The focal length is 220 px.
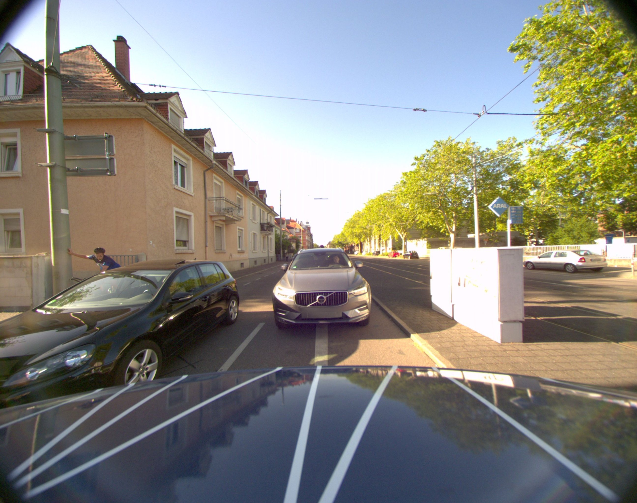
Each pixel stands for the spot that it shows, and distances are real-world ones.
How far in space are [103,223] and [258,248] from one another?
1629 centimetres

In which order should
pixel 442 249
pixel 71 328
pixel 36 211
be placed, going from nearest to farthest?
pixel 71 328, pixel 36 211, pixel 442 249

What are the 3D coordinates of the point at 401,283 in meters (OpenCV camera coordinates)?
(3.76, 1.34, 10.24)

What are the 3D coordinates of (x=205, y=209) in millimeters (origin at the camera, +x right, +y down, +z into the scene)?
(-7059, -2718, 13826)

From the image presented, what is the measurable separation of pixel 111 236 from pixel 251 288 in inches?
237

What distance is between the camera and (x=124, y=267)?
9241mm

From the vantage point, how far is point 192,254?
12464 millimetres

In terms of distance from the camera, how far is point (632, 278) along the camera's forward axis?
11.2m

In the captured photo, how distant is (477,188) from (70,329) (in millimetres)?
37736

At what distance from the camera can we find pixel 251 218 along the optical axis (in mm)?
23205

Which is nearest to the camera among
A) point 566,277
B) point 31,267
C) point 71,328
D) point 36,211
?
point 71,328

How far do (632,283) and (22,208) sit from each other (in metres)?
26.2

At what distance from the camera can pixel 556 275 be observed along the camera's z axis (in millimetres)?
13374

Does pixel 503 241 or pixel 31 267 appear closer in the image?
pixel 31 267

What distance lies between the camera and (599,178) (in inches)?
510

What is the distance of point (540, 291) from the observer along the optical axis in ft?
25.1

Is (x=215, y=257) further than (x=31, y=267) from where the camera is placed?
Yes

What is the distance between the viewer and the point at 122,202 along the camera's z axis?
30.2ft

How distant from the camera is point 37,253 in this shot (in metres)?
9.27

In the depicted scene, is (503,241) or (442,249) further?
(503,241)

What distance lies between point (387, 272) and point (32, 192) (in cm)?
1810

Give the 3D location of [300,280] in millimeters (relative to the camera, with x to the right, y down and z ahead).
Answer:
(-403, 564, 4789)

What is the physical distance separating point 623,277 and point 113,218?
2473cm
